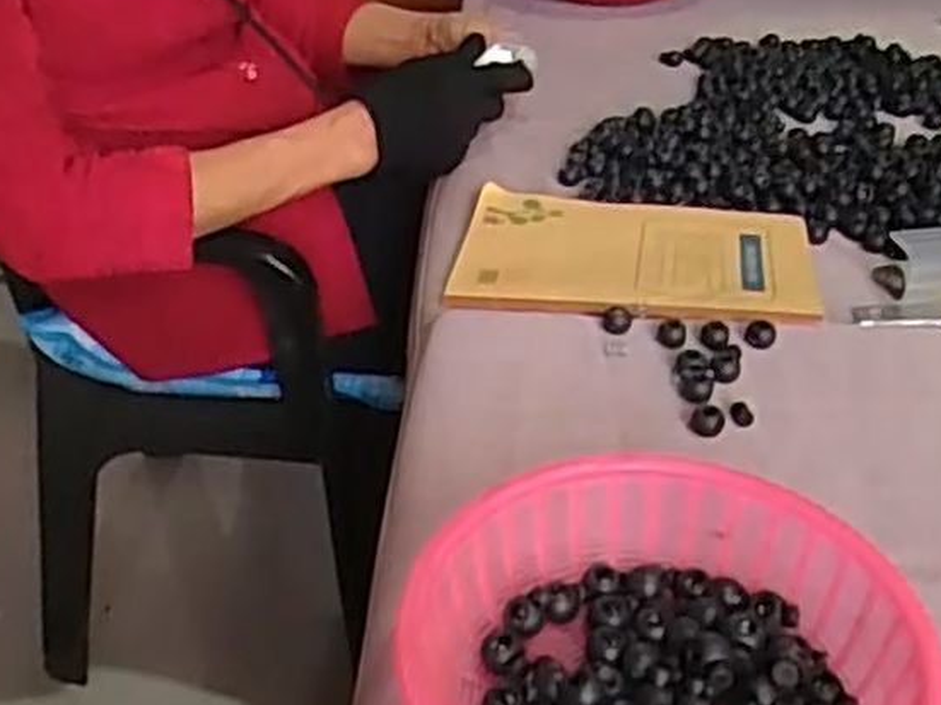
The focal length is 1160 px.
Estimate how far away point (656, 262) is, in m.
0.690
